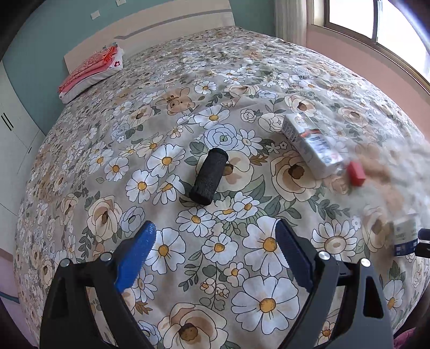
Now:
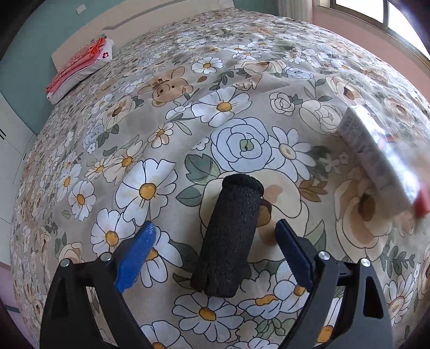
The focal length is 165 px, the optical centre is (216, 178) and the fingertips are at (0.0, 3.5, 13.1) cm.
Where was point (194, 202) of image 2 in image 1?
[193, 163]
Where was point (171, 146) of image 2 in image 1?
[181, 138]
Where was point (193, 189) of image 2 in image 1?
[193, 158]
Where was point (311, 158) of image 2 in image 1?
[260, 145]
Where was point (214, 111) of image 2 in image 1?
[207, 120]
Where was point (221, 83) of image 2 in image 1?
[214, 102]
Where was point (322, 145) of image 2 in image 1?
[268, 138]
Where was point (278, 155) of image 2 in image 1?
[240, 143]
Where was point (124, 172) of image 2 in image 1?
[151, 151]
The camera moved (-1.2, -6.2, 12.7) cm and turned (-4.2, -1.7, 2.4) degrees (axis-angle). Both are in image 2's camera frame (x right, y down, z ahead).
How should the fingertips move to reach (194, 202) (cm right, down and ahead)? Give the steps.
In image 1: (193, 163)
Lens distortion: small
Corrected for the turn = (193, 163) rotated by (4.2, 1.7, -2.4) degrees = (197, 152)
Shift in y = 152 − 202 = -50 px
Pixels from centre = 152 − 178 = -26 px
Depth = (focal length × move down − pixels from centre × move ahead) / shift = (165 × (-6.2) − (-26) × 12.7) / (-50) = (-1023 − (-330.2)) / (-50) = -692.8 / (-50) = 13.9 cm
Right of the camera = (x − centre x) × depth / focal length = (194 − 216) × 13.9 / 165 = -1.9 cm
Down from the camera = (y − centre y) × depth / focal length = (202 − 178) × 13.9 / 165 = 2.0 cm
From the fingertips = (right, down, depth) − fingertips = (-1.9, 2.0, 13.9) − (0.0, 3.5, 13.1) = (-1.9, -1.5, 0.8) cm
Between the fingers? maybe
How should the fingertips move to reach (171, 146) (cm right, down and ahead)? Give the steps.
In image 1: (181, 138)
Lens distortion: too large to triangulate
Depth by eye ≈ 17.4 cm
Right of the camera ≈ -5.0 cm
Down from the camera ≈ -3.6 cm
From the fingertips = (right, down, depth) − fingertips = (-5.0, -3.6, 17.4) − (0.0, 3.5, 13.1) = (-5.0, -7.1, 4.3) cm
Between the fingers? no
